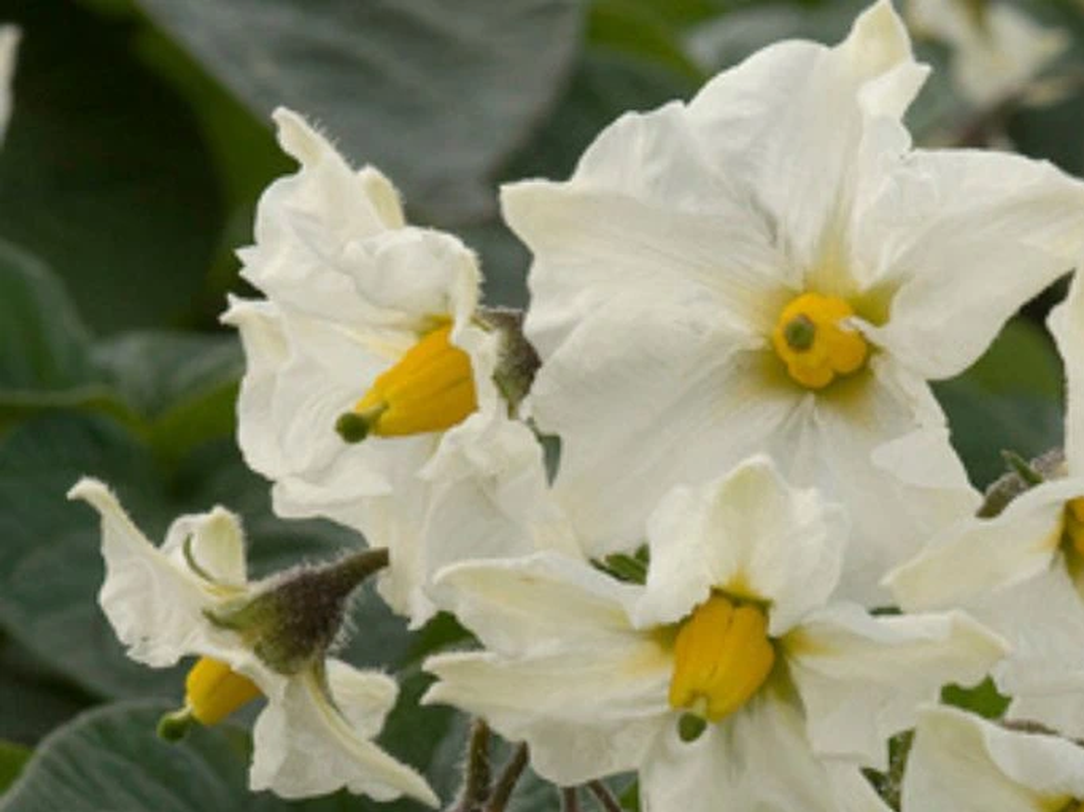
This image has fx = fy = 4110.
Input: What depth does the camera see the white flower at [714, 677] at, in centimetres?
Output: 23.3 cm
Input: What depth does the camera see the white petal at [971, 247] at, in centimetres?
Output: 23.7 cm
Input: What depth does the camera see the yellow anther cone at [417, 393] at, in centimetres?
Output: 24.6 cm
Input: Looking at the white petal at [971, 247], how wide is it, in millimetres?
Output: 14 mm
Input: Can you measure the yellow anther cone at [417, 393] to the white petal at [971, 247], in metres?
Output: 0.035 m
